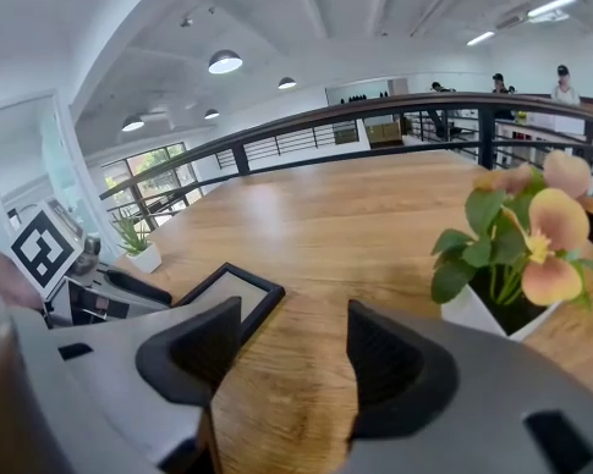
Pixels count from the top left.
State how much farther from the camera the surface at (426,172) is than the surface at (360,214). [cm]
9.4
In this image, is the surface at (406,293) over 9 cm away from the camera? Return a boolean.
True
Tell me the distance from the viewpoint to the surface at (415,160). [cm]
52.2
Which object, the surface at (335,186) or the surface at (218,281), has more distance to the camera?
surface at (335,186)
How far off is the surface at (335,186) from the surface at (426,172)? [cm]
25.4
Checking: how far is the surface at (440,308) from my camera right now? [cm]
15.2
